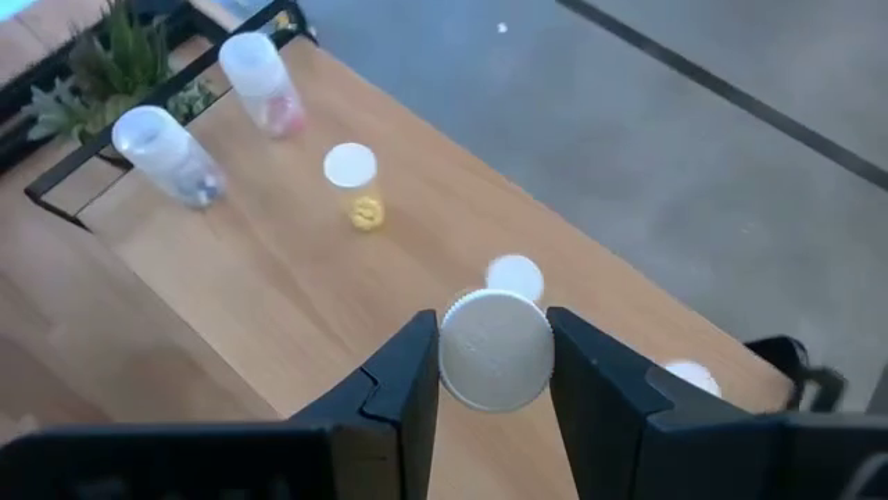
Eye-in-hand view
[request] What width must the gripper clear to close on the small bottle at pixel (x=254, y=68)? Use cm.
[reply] A gripper closing on the small bottle at pixel (x=254, y=68) needs an opening of about 3.1 centimetres.
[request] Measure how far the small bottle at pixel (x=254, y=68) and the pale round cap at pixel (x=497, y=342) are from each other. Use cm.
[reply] The real-world distance between the small bottle at pixel (x=254, y=68) and the pale round cap at pixel (x=497, y=342) is approximately 23.6 centimetres.
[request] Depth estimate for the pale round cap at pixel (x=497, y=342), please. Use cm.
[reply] Relative to the camera, the pale round cap at pixel (x=497, y=342) sits at a depth of 9.9 centimetres.
